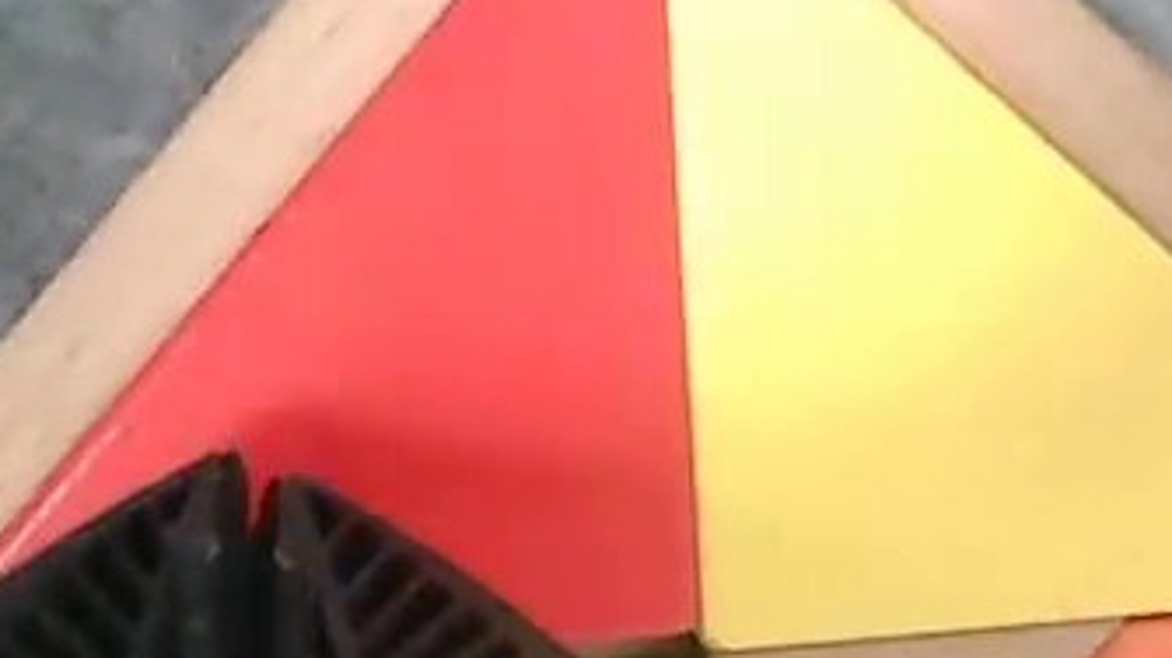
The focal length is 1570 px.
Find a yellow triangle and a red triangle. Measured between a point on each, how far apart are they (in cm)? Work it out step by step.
Yellow triangle: pixel (981, 411), depth ≈ 13.0 cm
Red triangle: pixel (446, 334), depth ≈ 13.0 cm
Gap across the image ≈ 4.4 cm
Depth gap = 13.0 − 13.0 = 0.0 cm
Total distance = √(gap across the image² + depth gap²) = √(4.4² + 0.0²) = 4.4 cm
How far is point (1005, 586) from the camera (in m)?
0.132
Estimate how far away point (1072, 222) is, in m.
0.129
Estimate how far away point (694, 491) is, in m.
0.131
